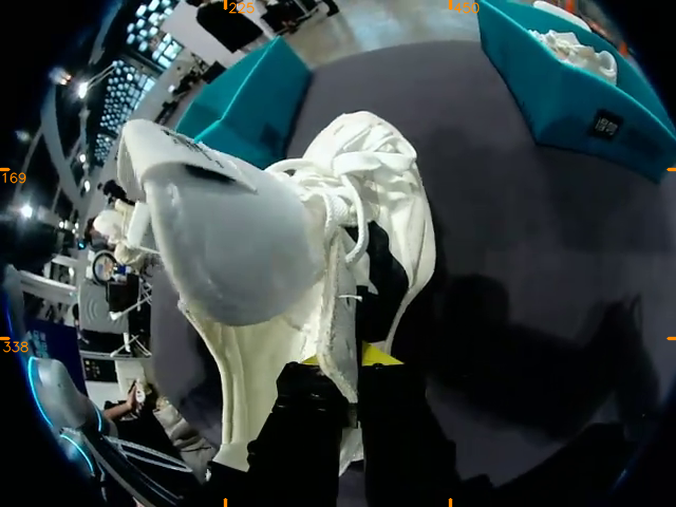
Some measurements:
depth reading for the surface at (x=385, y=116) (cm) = 29
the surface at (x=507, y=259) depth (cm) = 20
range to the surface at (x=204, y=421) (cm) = 33
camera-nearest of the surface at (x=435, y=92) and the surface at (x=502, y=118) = surface at (x=502, y=118)
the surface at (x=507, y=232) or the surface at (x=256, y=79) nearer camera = surface at (x=507, y=232)
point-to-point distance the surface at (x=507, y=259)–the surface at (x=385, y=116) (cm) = 26
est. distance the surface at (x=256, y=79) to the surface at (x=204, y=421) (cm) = 72
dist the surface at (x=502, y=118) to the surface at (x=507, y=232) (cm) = 18
